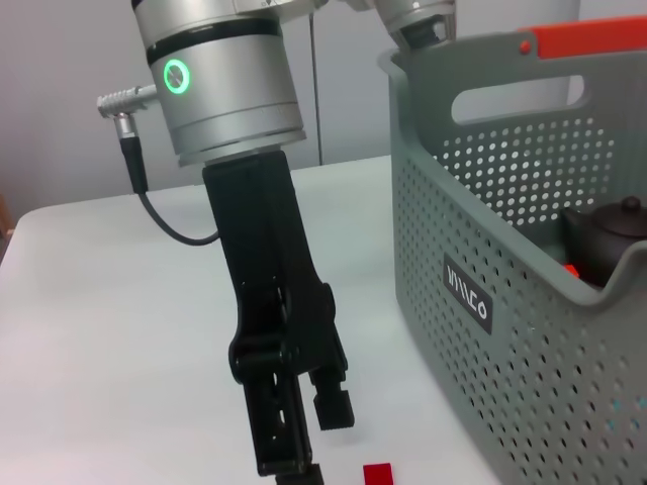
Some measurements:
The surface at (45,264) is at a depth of 58.1 centimeters.
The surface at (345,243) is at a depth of 57.9 centimeters.
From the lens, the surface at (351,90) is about 77.3 centimeters away.
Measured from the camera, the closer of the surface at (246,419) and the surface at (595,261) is the surface at (246,419).
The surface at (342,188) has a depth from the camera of 68.7 centimeters.
